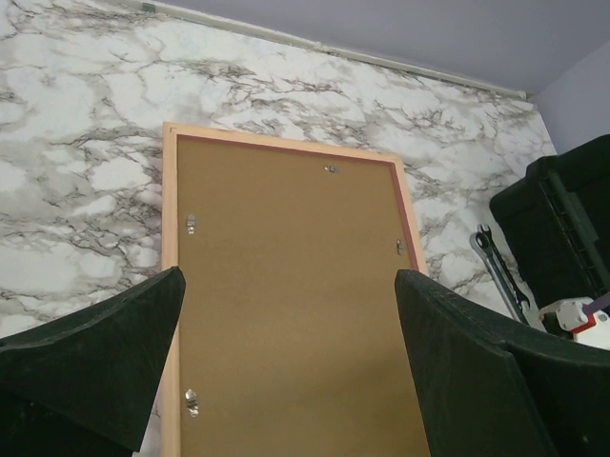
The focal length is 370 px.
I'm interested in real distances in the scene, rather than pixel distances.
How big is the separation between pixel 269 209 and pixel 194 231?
0.09m

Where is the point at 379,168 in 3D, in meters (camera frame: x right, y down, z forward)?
(0.106, -0.096, 0.550)

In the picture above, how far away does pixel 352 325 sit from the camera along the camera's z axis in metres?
0.44

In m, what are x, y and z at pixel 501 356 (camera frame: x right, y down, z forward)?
(0.037, 0.024, 0.071)

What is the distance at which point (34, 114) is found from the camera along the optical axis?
0.39 meters

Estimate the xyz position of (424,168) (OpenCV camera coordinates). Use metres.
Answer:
(0.190, -0.105, 0.604)

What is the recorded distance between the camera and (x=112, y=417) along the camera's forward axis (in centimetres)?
9.5

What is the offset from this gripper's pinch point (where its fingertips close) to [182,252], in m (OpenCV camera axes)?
(-0.124, 0.002, 0.240)

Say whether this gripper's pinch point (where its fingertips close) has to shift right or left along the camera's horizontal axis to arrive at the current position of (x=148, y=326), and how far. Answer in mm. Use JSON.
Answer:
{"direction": "left", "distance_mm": 43}

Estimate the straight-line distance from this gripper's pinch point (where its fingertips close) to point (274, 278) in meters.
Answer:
0.27

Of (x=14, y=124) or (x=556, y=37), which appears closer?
(x=14, y=124)

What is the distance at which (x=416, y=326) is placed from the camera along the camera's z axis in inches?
4.87

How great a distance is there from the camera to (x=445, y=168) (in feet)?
2.05

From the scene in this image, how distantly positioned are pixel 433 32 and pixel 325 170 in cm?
35.8

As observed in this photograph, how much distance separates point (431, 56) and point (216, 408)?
2.258 ft

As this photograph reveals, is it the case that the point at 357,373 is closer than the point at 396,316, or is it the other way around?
the point at 357,373

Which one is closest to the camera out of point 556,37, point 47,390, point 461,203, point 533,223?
point 47,390

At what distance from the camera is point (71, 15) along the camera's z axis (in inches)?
17.66

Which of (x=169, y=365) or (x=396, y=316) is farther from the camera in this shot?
(x=396, y=316)

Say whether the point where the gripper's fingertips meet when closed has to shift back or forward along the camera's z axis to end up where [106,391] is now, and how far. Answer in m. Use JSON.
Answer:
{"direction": "back", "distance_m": 0.058}

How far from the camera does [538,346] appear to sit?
74 millimetres

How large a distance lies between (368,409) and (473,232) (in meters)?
0.33

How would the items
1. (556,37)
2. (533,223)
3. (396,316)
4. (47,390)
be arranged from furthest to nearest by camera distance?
(556,37) → (533,223) → (396,316) → (47,390)

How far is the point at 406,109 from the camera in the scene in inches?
25.25

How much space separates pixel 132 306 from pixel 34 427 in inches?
1.59

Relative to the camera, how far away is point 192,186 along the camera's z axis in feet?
1.38

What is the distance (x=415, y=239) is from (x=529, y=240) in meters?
0.21
